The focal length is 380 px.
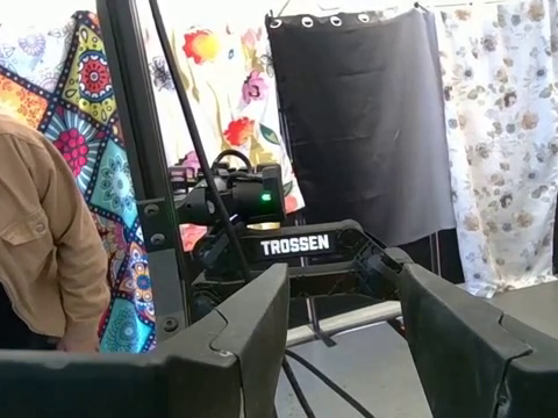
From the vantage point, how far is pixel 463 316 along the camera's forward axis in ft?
0.226

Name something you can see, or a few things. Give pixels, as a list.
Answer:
- tan sleeve (80, 258)

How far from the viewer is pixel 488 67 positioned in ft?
7.474

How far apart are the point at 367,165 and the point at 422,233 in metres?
0.611

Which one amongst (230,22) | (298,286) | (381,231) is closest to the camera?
(298,286)

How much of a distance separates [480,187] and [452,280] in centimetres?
67.0

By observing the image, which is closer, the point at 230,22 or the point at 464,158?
the point at 230,22

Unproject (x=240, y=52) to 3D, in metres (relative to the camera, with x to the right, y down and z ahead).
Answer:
(-0.192, -0.781, 1.897)

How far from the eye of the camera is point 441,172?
235.5 cm

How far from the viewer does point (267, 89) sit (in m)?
1.992

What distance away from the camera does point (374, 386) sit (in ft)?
5.602

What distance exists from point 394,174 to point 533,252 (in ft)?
4.109

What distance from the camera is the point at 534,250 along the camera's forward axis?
256.5cm

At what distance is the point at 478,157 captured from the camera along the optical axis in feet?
7.838

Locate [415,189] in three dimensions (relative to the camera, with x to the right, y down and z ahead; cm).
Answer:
(86.4, -12.1, 233.1)

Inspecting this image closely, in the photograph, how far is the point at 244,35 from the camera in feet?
6.221

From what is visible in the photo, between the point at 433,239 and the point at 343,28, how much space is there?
144.2cm

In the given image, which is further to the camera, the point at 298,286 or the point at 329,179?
the point at 329,179
